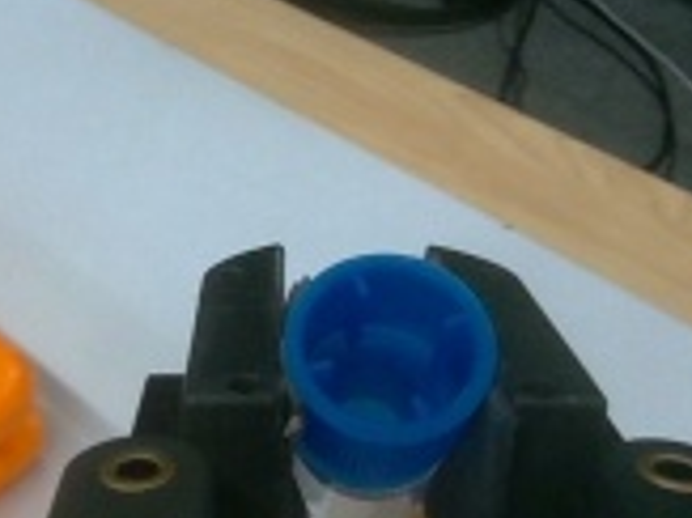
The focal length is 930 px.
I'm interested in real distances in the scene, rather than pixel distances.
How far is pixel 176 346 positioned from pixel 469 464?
0.832 feet

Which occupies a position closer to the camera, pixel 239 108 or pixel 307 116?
pixel 239 108

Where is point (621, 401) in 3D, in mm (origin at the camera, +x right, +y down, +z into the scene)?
(94, 49, 325)

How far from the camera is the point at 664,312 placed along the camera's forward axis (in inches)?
14.00

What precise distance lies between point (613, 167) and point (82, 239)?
0.249 m

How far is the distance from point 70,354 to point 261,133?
14.4 centimetres

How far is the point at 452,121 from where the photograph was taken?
46.6cm

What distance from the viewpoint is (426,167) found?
43.9cm

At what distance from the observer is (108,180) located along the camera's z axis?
15.25 inches

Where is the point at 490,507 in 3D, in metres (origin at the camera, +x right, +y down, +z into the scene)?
(0.012, 0.021, 0.079)

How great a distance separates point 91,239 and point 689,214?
0.264 metres

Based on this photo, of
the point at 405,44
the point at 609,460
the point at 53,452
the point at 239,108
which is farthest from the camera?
the point at 405,44

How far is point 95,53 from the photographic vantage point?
1.487ft

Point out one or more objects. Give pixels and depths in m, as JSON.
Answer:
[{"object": "capped tube", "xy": [388, 354], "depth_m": 0.091}]

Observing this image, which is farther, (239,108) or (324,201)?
(239,108)

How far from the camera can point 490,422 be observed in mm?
79

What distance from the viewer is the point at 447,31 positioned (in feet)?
5.482

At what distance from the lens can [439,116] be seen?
1.538ft
